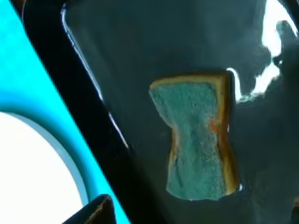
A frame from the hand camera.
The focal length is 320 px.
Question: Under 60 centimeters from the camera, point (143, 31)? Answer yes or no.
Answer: Yes

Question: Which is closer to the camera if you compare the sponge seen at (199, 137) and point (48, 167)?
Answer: The sponge seen at (199, 137)

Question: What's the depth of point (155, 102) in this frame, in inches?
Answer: ~9.4 inches

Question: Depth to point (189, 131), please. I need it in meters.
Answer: ~0.235 meters

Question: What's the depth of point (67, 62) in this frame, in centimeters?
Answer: ~27.9 centimeters

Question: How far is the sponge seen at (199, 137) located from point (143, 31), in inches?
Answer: ~3.7 inches

